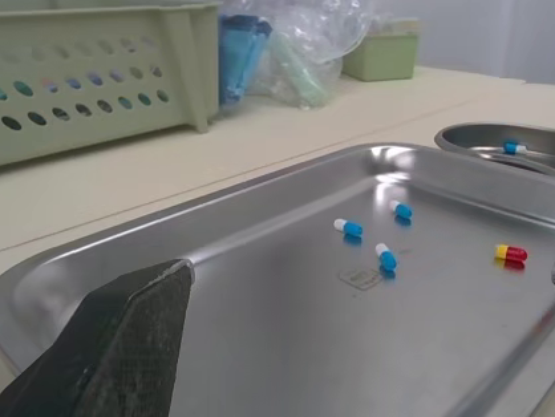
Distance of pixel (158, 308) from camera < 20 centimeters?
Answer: Yes.
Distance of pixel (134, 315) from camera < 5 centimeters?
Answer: No.
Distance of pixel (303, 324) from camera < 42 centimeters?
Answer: Yes.
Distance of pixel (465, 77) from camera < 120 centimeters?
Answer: Yes.
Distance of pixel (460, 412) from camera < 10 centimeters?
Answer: No.
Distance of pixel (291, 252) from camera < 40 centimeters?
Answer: Yes.
